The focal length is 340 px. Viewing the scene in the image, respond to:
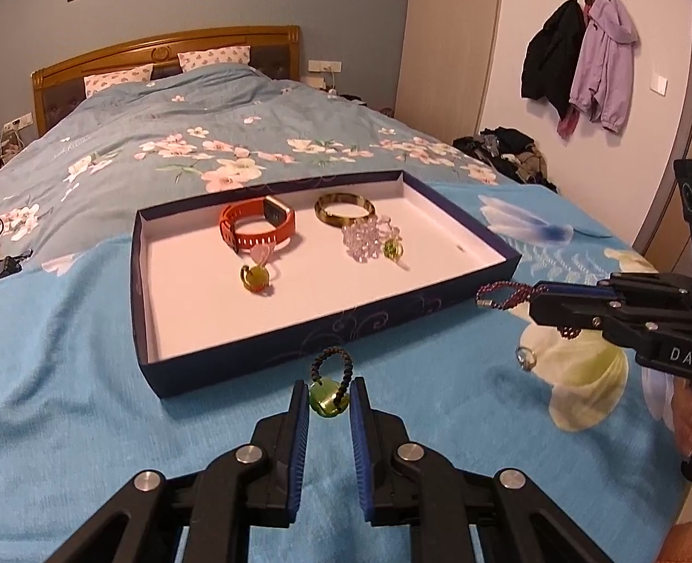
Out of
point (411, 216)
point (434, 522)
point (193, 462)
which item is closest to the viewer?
point (434, 522)

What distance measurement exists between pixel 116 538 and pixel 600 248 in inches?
22.15

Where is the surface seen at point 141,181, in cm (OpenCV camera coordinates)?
(-33.6, -17.3, 46.6)

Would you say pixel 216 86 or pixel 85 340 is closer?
pixel 85 340

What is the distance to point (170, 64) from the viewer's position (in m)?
1.503

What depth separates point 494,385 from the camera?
19.7cm

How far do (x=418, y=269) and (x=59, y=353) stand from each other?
29.2 cm

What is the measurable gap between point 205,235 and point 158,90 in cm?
170.6

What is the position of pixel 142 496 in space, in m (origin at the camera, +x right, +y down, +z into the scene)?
(-0.046, 0.048, 0.054)

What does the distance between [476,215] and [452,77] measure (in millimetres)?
2064

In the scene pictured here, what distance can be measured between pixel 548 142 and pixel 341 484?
190.1 centimetres

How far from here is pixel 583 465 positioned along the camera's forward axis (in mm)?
149

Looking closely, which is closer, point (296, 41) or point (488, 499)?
point (488, 499)

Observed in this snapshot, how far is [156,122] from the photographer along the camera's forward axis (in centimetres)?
80.3

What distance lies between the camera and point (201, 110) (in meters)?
1.134

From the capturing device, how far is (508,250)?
0.279 metres

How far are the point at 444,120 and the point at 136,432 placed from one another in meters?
2.434

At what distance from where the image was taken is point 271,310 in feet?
0.744

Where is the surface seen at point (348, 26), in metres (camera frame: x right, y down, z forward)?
(0.053, -1.873, 1.939)

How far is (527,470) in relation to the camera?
0.149m

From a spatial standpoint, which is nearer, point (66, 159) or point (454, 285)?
point (454, 285)

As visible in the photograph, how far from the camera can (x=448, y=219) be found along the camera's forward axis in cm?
34.2

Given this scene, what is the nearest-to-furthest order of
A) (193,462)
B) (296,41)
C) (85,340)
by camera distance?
(193,462) < (85,340) < (296,41)
